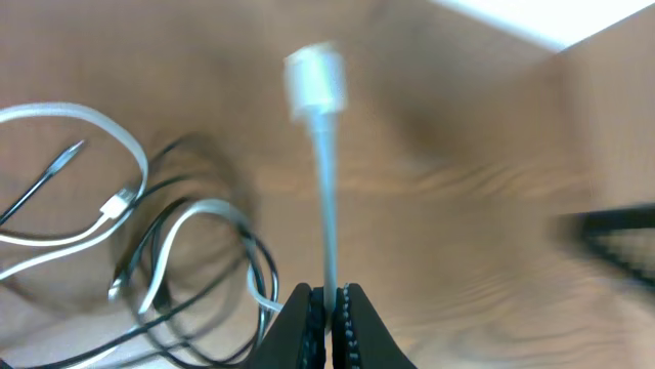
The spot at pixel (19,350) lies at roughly 0.236 m from the camera.
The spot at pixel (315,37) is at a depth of 0.412 m.
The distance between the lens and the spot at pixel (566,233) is 0.597 m.
